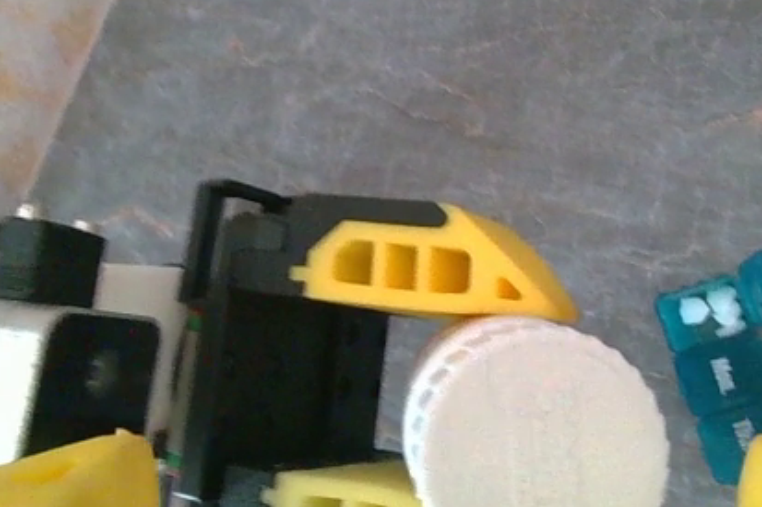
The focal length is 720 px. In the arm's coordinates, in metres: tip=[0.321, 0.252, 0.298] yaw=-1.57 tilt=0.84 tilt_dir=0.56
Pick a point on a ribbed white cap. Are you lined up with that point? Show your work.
Ribbed white cap: at (535, 443)
Where the gripper would land, going straight down: (527, 451)
Gap right in the image ≈ 0.001 m
Gap up in the image ≈ 0.001 m
Image right, in the arm's axes = (cos(yaw), sin(yaw)) = (cos(-1.57), sin(-1.57)) = (0.001, -1.000)
Image up, in the arm's axes = (-sin(yaw), cos(yaw)) = (1.000, 0.001)
Move = gap right × image right + gap up × image up = 0.001 × (0.001, -1.000) + 0.001 × (1.000, 0.001) = (0.001, -0.001) m
Target = tip + move = (0.321, 0.252) + (0.001, -0.001) = (0.322, 0.251) m
Distance to move = √(0.001² + (-0.001)²) = 0.001 m
Lined up (within 0.02 m)? 0.001 < 0.02, so yes
